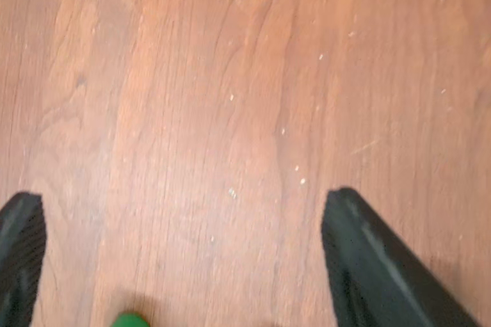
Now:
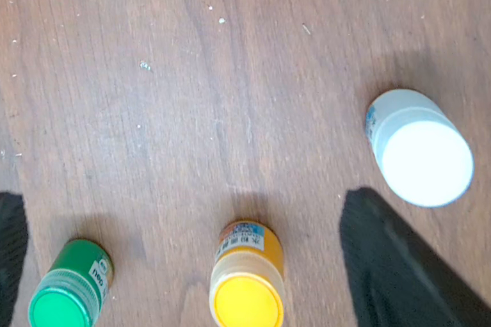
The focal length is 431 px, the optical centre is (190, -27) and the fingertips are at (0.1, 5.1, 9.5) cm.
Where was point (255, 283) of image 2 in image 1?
out of view
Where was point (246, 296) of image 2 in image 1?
out of view
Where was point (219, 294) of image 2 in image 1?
out of view
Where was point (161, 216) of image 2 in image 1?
[208, 320]
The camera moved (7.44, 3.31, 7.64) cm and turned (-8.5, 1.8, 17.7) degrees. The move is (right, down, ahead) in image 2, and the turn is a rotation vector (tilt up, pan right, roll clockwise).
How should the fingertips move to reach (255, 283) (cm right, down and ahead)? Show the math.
In image 1: out of view, so can't triangulate
Depth by eye ≈ 18.7 cm
Right of the camera ≈ 2.8 cm
Down from the camera ≈ 12.6 cm
From the fingertips = (right, down, depth) - fingertips = (2.8, 12.6, 18.7) - (0.1, 5.1, 9.5) = (2.7, 7.5, 9.2) cm
Would closing now pinch that exact spot? no
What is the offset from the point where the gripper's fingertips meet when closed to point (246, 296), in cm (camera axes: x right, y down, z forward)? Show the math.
In image 1: out of view, so can't triangulate
Depth by eye ≈ 18.9 cm
Right of the camera ≈ 2.5 cm
Down from the camera ≈ 13.2 cm
From the fingertips = (right, down, depth) - fingertips = (2.5, 13.2, 18.9) - (0.1, 5.1, 9.5) = (2.4, 8.1, 9.4) cm
Would closing now pinch that exact spot? no
